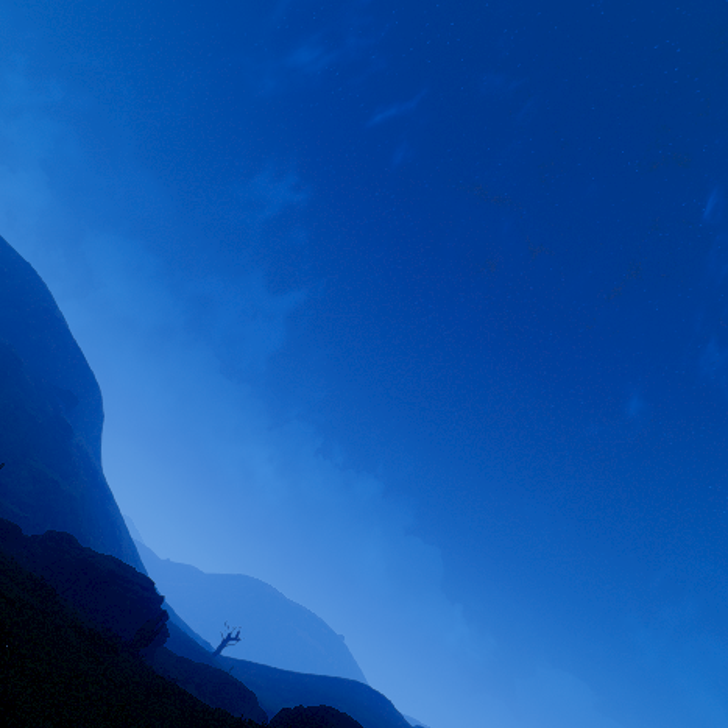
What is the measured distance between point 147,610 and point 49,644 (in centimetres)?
3681

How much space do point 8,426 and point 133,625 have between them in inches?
1951

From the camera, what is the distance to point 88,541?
73.6m

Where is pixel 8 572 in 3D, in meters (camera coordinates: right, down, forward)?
(-13.46, 7.94, 17.64)

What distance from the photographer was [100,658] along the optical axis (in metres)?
13.2

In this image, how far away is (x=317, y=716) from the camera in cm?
2624

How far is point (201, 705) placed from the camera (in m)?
13.5

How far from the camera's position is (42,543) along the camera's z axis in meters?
41.1

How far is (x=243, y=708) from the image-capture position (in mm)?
44383

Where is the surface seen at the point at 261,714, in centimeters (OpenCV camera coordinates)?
(-1018, 3474, 4569)

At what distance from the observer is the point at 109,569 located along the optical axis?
3989cm

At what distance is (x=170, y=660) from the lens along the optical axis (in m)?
46.5

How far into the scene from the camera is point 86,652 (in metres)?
12.6

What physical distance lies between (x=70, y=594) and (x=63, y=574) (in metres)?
2.33

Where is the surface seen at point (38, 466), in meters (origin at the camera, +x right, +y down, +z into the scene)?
(-48.97, 15.66, 71.74)
